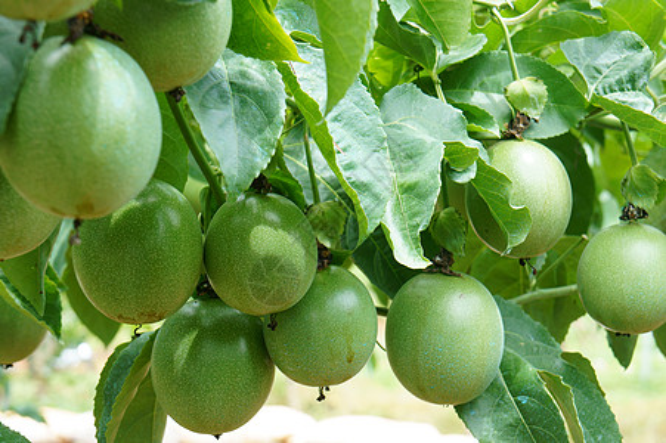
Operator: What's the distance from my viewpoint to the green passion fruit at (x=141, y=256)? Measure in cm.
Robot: Roughly 58.3cm.
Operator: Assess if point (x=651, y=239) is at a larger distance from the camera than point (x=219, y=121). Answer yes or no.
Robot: Yes.
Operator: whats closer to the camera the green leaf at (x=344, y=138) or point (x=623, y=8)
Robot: The green leaf at (x=344, y=138).
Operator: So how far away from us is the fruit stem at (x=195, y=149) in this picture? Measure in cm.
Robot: Roughly 60.1cm.
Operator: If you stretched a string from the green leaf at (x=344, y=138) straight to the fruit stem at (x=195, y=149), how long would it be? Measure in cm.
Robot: Roughly 8.0cm.
